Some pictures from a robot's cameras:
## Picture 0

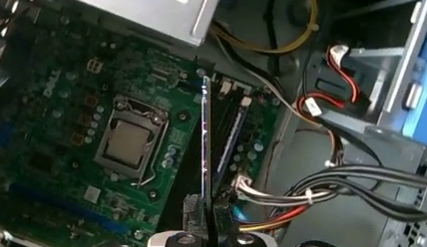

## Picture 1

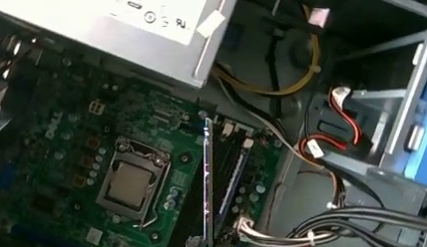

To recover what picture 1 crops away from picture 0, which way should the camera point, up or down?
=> down
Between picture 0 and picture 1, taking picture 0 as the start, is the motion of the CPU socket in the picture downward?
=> yes
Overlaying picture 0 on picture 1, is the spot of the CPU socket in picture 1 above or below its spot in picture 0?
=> below
